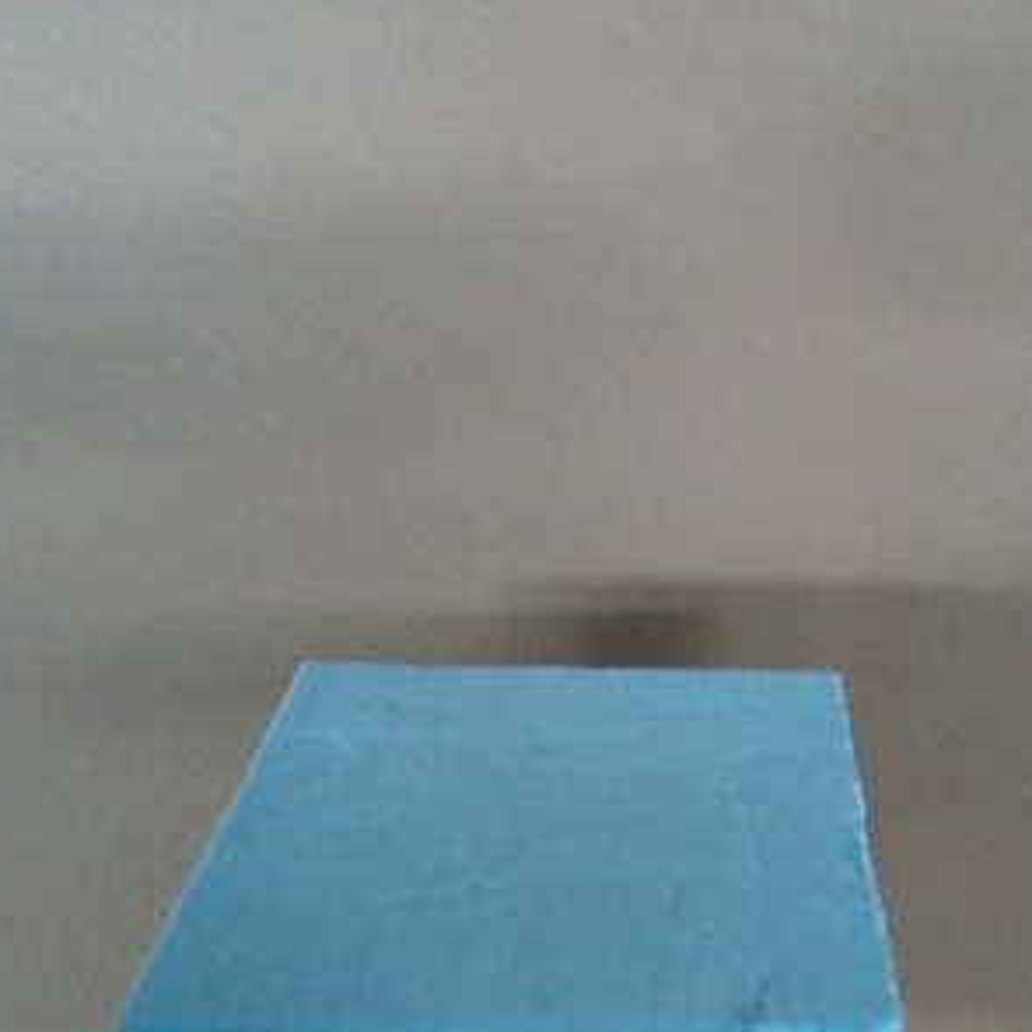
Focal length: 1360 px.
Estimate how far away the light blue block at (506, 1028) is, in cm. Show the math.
True size ≈ 6.1 cm
Opposite edges: (124, 1028), (900, 1028)
Size in pixels = 900 − 124 = 776 px
Depth = focal length × true size ÷ size in pixels = 1360 × 6.1 ÷ 776 = 10.7 cm
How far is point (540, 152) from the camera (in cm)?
16.8
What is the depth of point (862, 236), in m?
0.166
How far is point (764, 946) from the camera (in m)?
0.114
